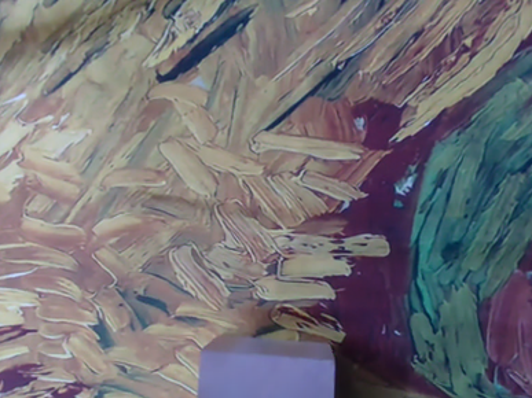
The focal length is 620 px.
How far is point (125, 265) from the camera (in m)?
0.333
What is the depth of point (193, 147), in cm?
33.4
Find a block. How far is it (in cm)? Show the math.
Pixel: (267, 387)
Edge pixels: (198, 386), (334, 386)
Size in the image = 334 - 198 = 136 px
Actual size ≈ 5.8 cm
Depth = focal length · actual size / size in the image = 620 · 5.8 / 136 = 26.4 cm
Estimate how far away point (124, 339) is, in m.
0.331
